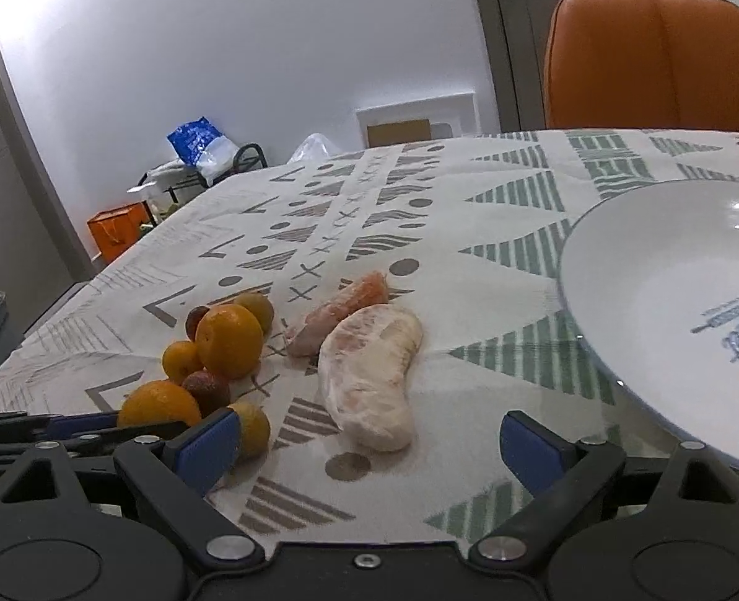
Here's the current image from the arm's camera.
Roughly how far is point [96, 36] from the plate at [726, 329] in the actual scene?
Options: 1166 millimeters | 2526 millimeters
2526 millimeters
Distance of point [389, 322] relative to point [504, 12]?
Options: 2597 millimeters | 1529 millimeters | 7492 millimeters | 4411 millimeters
1529 millimeters
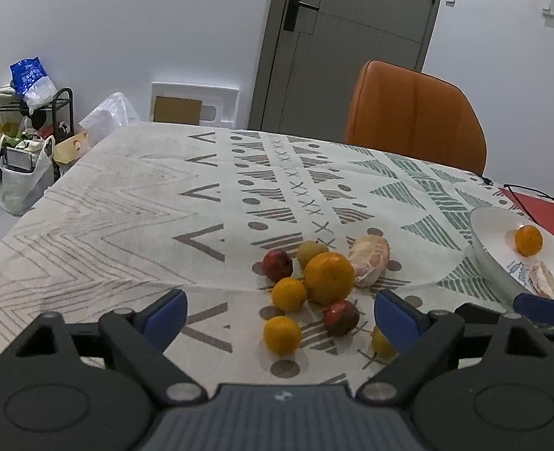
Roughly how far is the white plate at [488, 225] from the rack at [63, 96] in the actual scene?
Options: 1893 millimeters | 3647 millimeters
1893 millimeters
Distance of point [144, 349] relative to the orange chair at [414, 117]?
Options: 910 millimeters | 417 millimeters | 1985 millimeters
910 millimeters
